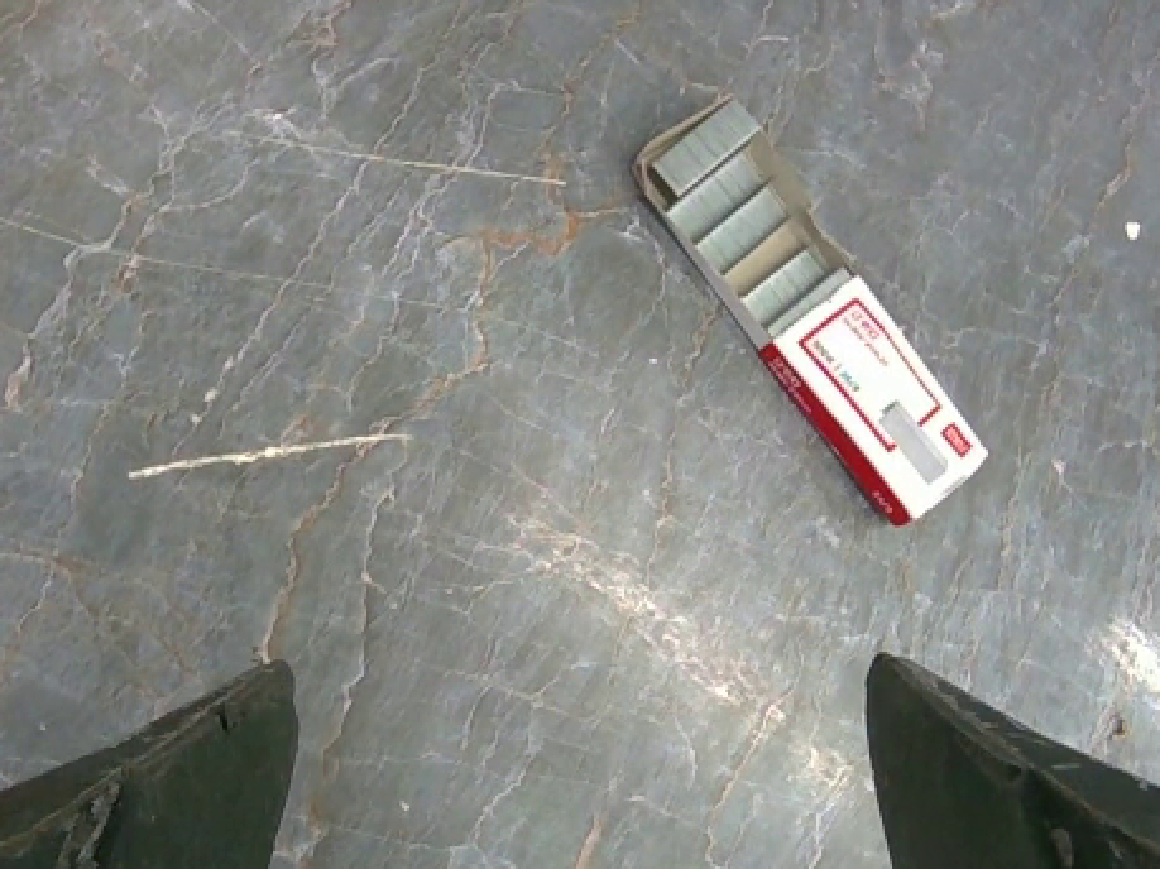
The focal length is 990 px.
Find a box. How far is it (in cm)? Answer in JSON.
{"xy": [713, 178], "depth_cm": 29.5}
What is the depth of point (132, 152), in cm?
25.0
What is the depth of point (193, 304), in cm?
25.1
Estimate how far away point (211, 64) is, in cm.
25.8
